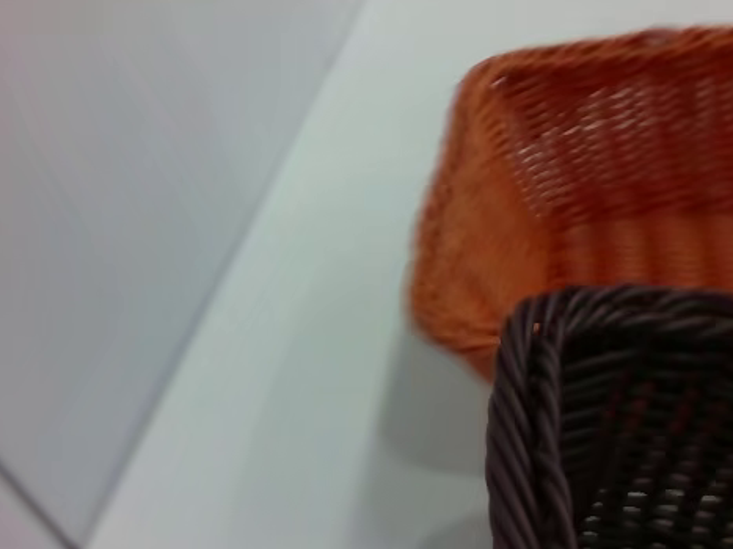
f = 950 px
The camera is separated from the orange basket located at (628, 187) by 516 millimetres.
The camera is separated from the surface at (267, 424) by 502 millimetres.
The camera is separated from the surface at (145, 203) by 509 millimetres.
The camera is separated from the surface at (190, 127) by 544 millimetres.
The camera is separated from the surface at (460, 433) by 468 millimetres.
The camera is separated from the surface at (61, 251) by 451 millimetres.
